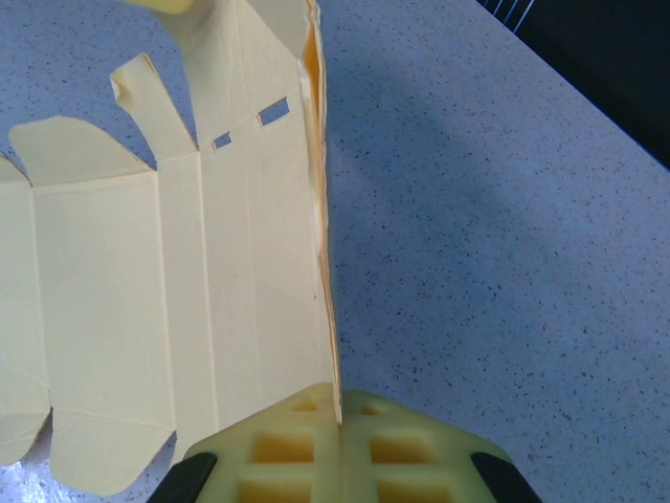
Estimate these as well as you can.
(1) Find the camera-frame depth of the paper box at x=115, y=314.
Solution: 8.6 inches
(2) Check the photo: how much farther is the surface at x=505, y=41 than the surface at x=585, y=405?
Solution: 6.8 inches
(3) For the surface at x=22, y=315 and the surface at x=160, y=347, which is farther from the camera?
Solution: the surface at x=22, y=315
